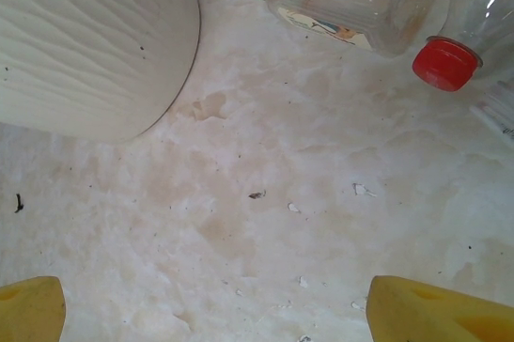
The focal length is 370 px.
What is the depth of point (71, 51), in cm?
27.7
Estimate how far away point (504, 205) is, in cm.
20.6
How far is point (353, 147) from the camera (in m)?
0.263
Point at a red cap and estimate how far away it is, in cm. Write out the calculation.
Pixel: (445, 64)
Edge pixels: (424, 47), (467, 80)
Size in pixels = sqrt((467 - 424)**2 + (80 - 47)**2) = 54 px
Physical size ~ 2.9 cm
Depth = focal length * physical size / size in pixels = 370 * 2.9 / 54 = 19.9 cm
